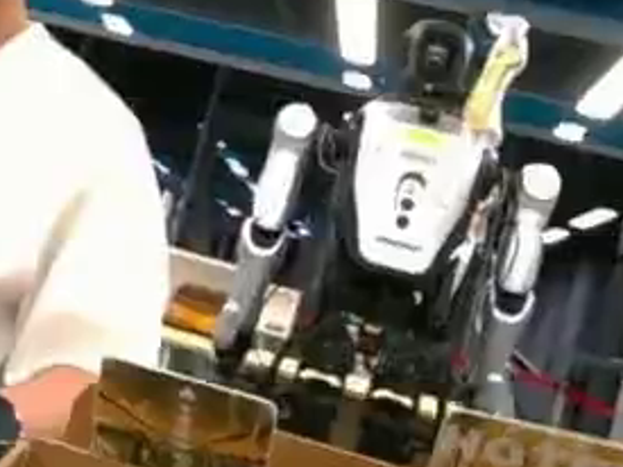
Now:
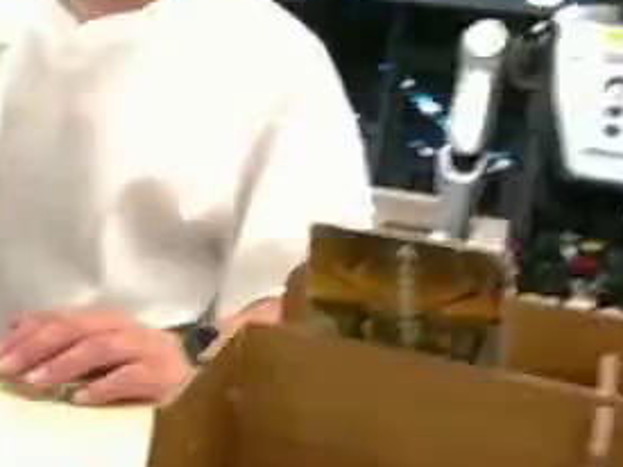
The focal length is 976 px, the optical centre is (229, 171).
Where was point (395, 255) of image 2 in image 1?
[176, 396]
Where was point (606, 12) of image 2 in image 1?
[407, 111]
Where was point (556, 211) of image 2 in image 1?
[345, 291]
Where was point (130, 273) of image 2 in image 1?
out of view
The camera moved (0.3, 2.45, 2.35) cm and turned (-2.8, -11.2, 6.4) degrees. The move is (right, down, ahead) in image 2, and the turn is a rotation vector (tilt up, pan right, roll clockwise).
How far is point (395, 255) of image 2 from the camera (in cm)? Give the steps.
Same point in image 1: (176, 396)
Lens distortion: small
Corrected for the turn = (176, 396) rotated by (2.8, 11.2, -6.4) degrees = (390, 342)
Parallax in y = 342 - 255 = 87 px
Pixels from centre = 342 - 171 = 171 px
Depth = (focal length · move down - pixels from centre · move ahead) / parallax = (976 · 2.45 - 171 · 2.35) / 87 = (2391.2 - 401.85) / 87 = 1989.35 / 87 = 22.9 cm
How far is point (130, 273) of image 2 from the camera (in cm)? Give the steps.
Same point in image 1: out of view, so can't triangulate
Depth by eye ≈ 77.4 cm
